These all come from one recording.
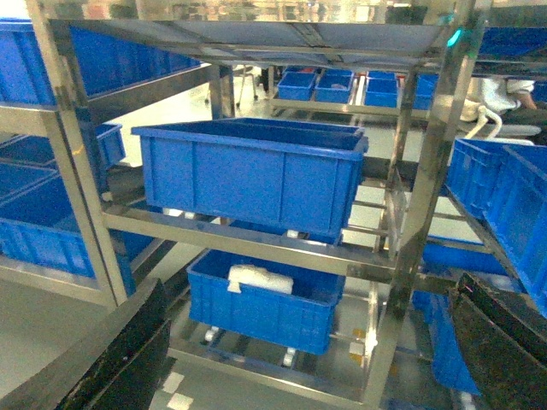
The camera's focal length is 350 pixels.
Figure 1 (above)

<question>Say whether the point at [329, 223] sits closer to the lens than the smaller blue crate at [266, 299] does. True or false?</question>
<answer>true</answer>
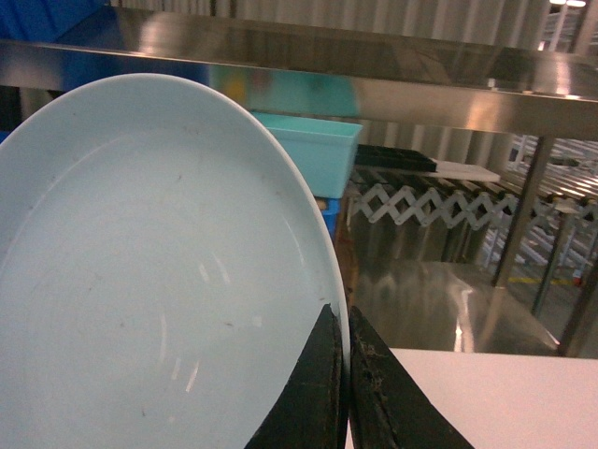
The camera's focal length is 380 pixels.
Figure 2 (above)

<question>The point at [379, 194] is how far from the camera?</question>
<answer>145.4 centimetres</answer>
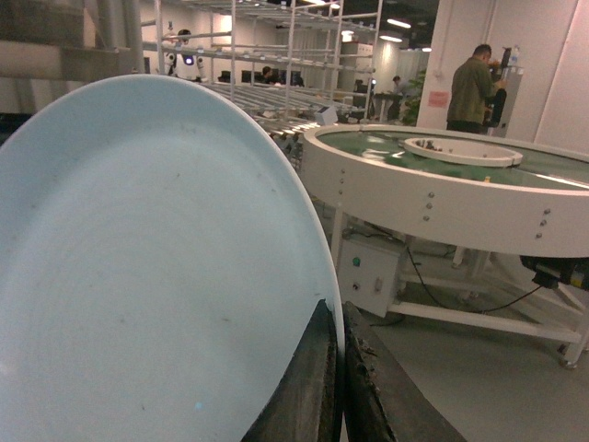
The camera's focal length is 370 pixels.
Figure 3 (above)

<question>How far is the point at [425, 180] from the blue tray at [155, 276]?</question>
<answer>127.1 centimetres</answer>
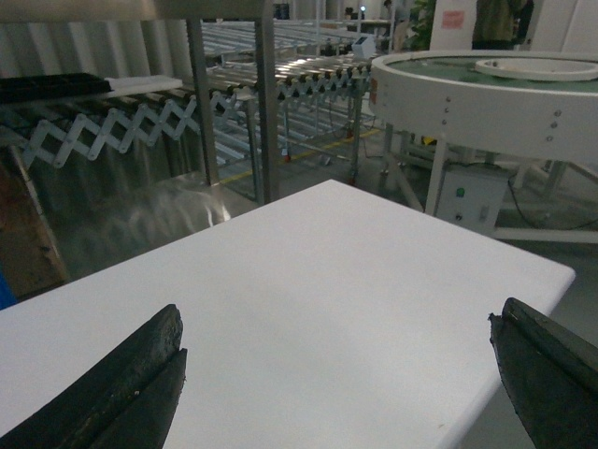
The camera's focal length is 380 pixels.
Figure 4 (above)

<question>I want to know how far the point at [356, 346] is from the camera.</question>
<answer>42.6 centimetres</answer>
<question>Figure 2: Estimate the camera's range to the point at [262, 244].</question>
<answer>11.3 centimetres</answer>
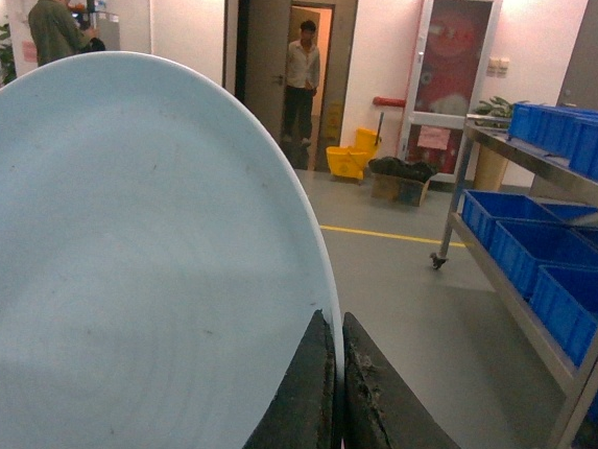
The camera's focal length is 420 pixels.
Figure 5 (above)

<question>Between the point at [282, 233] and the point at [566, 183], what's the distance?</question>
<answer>147.6 centimetres</answer>
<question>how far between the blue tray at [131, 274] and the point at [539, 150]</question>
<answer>203.2 centimetres</answer>
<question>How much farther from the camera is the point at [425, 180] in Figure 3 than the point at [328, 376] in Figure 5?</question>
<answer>121.4 centimetres</answer>
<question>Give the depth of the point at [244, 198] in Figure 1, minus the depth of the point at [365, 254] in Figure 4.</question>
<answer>10.5 centimetres</answer>
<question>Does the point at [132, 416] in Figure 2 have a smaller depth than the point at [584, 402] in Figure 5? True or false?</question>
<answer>true</answer>
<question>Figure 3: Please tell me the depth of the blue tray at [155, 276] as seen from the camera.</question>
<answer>13.5 centimetres</answer>
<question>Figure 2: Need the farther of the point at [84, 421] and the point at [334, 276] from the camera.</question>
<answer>the point at [84, 421]</answer>
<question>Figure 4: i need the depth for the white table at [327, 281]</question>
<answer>53.7 centimetres</answer>
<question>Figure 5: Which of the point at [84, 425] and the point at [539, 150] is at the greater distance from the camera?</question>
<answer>the point at [539, 150]</answer>
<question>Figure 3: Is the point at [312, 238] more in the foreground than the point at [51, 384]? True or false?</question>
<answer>true</answer>
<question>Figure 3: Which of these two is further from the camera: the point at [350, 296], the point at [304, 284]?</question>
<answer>the point at [350, 296]</answer>
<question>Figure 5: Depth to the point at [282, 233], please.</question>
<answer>10.9 centimetres</answer>
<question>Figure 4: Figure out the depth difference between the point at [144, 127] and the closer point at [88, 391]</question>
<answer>140.4 centimetres</answer>
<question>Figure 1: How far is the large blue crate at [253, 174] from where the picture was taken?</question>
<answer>66.9 centimetres</answer>
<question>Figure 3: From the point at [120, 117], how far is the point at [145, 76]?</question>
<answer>2.7 centimetres</answer>
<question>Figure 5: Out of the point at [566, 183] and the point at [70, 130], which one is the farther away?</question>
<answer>the point at [566, 183]</answer>
